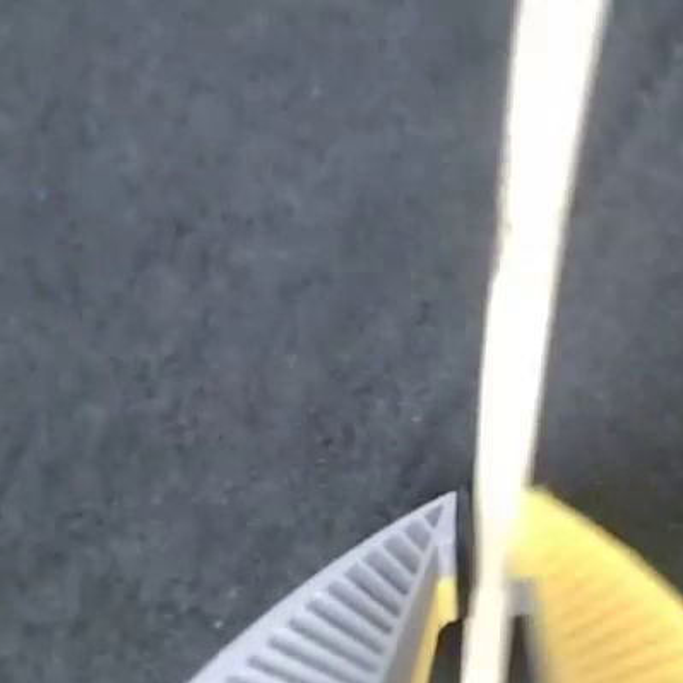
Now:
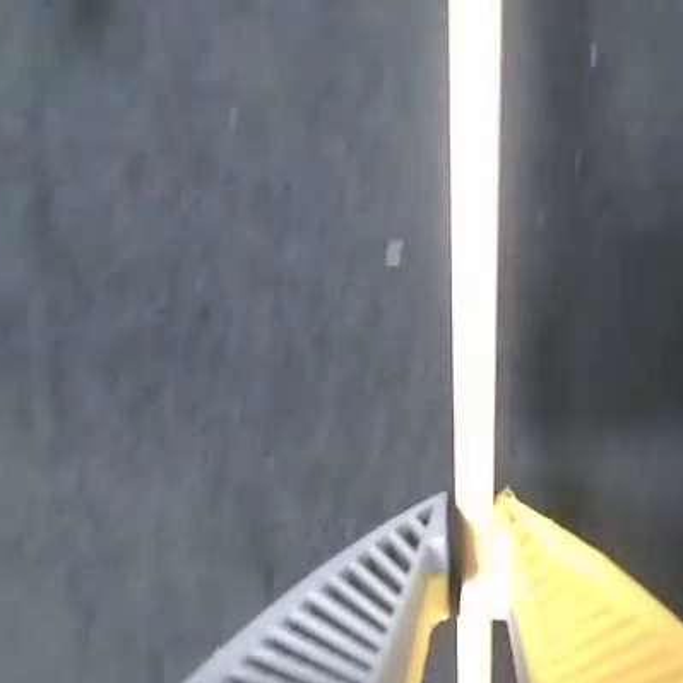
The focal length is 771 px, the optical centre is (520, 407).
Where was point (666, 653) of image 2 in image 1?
on the gripper
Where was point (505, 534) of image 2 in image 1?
moved
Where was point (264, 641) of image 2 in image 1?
on the gripper
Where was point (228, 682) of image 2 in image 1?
on the gripper
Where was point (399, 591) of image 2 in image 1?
on the gripper
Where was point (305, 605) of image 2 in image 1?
on the gripper
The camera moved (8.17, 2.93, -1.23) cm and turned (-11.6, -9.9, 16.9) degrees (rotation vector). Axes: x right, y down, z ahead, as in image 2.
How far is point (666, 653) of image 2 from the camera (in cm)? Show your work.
Match in image 1: it moves with the camera, so can't triangulate
Depth by eye ≈ 9.4 cm
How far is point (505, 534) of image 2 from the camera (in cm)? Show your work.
Match in image 1: it moved, so can't triangulate
Depth by eye ≈ 12.1 cm
